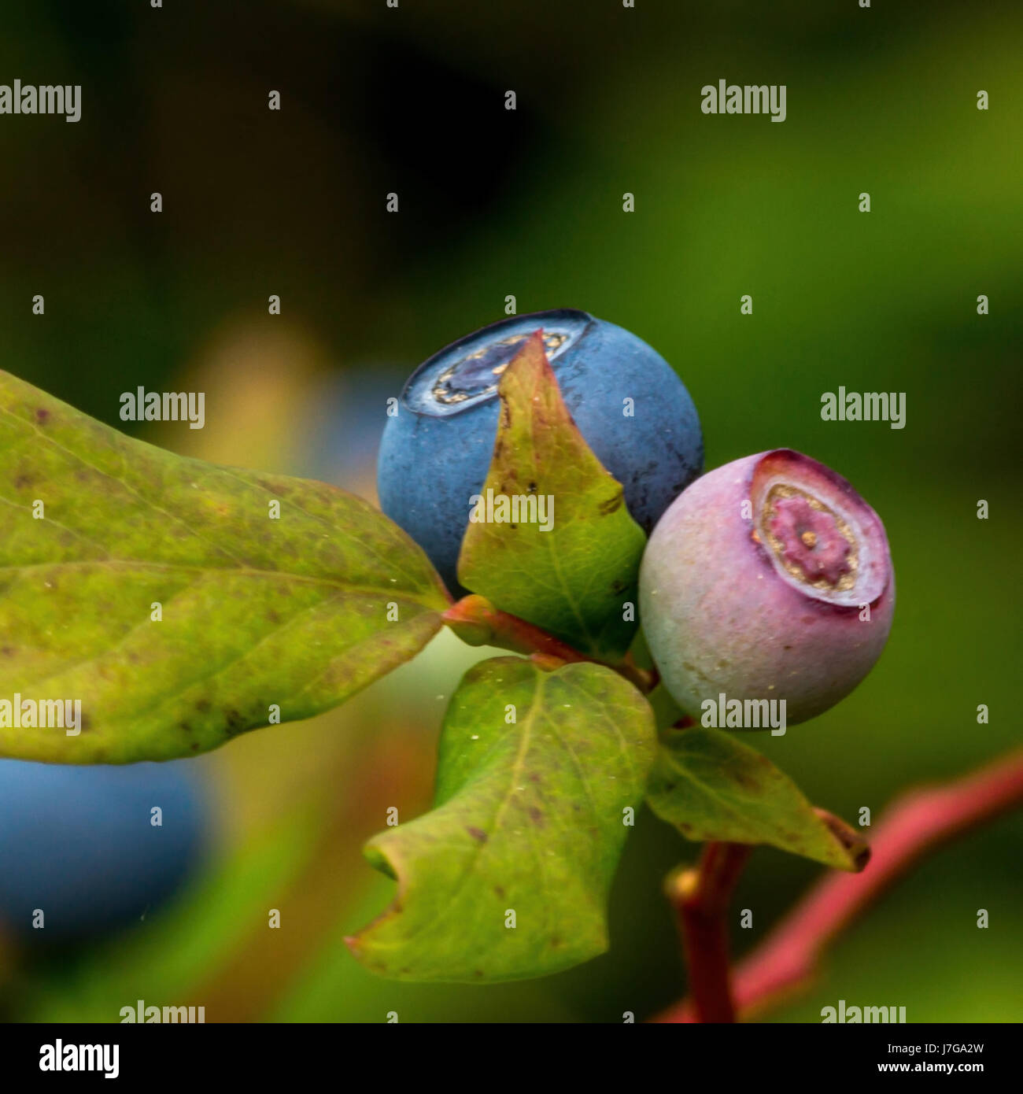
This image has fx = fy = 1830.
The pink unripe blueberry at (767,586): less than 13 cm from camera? yep
